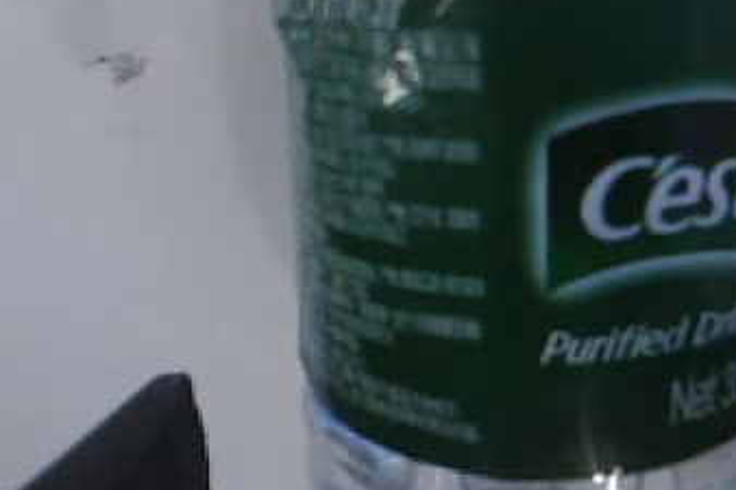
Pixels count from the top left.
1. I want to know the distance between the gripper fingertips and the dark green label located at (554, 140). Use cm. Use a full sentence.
The Euclidean distance from the gripper fingertips to the dark green label located at (554, 140) is 3.8 centimeters.
